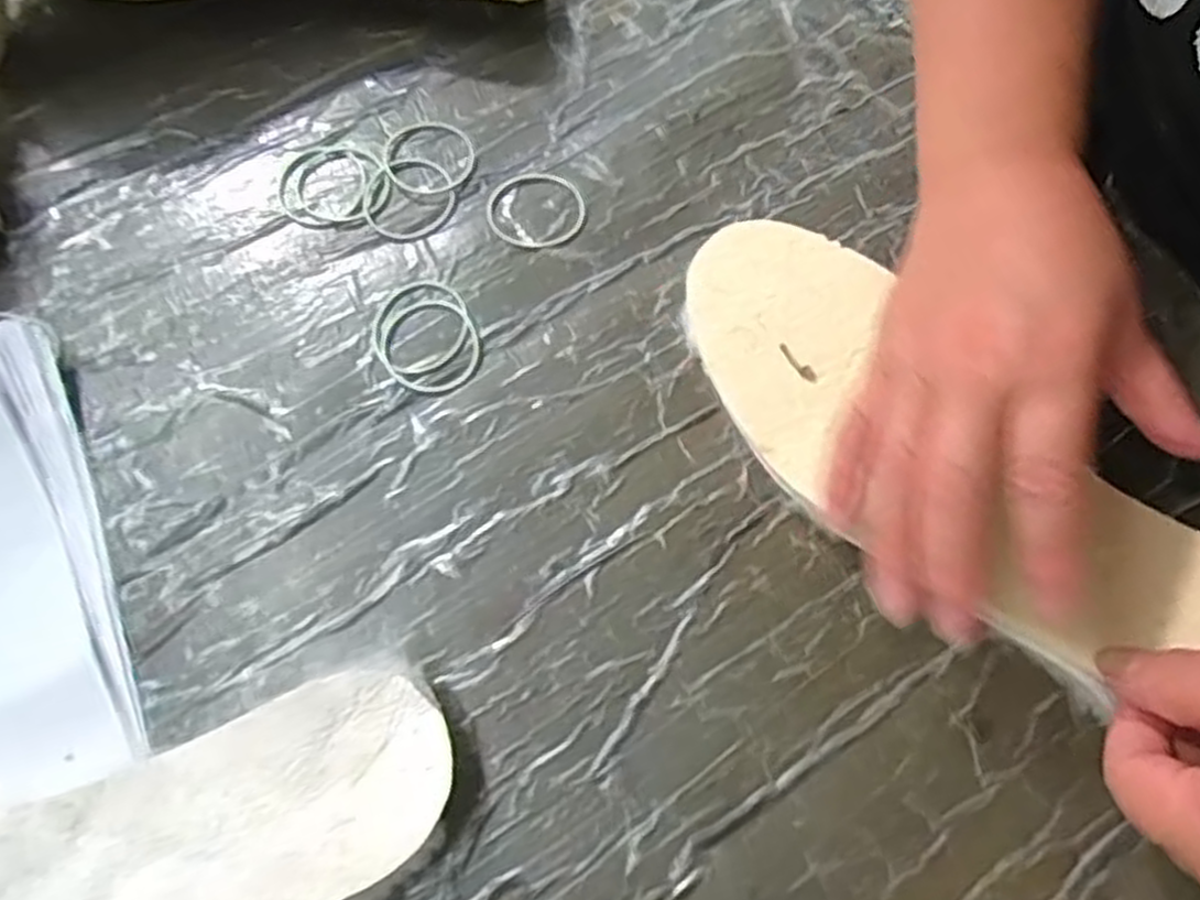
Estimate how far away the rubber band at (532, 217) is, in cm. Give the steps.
Endpoints: (485, 212), (587, 212)
Real size ≈ 4.5 cm
Size in pixels = 587 - 485 = 102 px
Focal length ≈ 880 px
Depth = focal length · real size / size in pixels = 880 · 4.5 / 102 = 38.8 cm
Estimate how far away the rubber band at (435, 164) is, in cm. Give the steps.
Endpoints: (382, 159), (477, 159)
Real size ≈ 4.4 cm
Size in pixels = 477 - 382 = 95 px
Depth = focal length · real size / size in pixels = 880 · 4.4 / 95 = 40.8 cm
